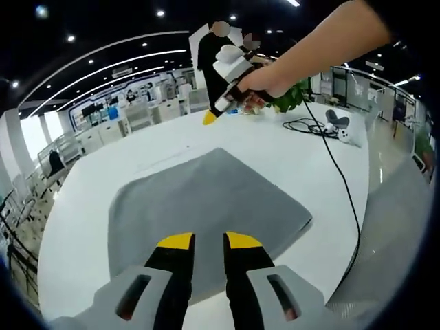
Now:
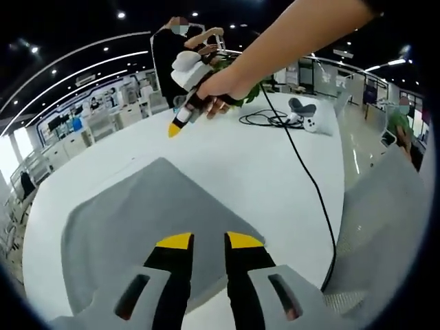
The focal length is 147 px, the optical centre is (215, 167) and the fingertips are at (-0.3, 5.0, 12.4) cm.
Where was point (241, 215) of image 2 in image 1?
[296, 200]
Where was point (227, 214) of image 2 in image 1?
[287, 199]
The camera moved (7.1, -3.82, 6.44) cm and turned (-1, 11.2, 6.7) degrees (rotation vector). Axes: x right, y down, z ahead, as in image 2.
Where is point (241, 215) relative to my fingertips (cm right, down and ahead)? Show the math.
Match in image 1: (296, 200)
Lens distortion: significant, but it mostly cancels in the depth
Without the rotation = (296, 200) rotated by (1, -11.2, -6.7) degrees = (264, 187)
Shift in y = 187 - 215 = -28 px
Pixels from centre = 187 - 167 = 20 px
Depth = (focal length · move down - pixels from centre · move ahead) / shift = (147 · (-3.82) - 20 · 6.44) / (-28) = (-561.54 - 128.8) / (-28) = -690.34 / (-28) = 24.7 cm
Right of the camera ≈ 4.6 cm
Down from the camera ≈ 8.4 cm
Offset = (right, down, depth) - fingertips = (4.6, 8.4, 24.7) - (-0.3, 5.0, 12.4) = (4.9, 3.4, 12.3) cm
Between the fingers? no
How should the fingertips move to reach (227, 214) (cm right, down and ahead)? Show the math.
Match in image 1: (287, 199)
Lens distortion: small
Without the rotation = (287, 199) rotated by (1, -11.2, -6.7) degrees = (257, 188)
Shift in x = 257 - 227 = 30 px
Pixels from centre = 257 - 215 = 42 px
Depth = (focal length · move right - pixels from centre · move ahead) / shift = (147 · 7.1 - 42 · 6.44) / 30 = (1043.7 - 270.48) / 30 = 773.22 / 30 = 25.8 cm
Right of the camera ≈ 2.2 cm
Down from the camera ≈ 8.4 cm
Offset = (right, down, depth) - fingertips = (2.2, 8.4, 25.8) - (-0.3, 5.0, 12.4) = (2.5, 3.4, 13.4) cm
Between the fingers? no
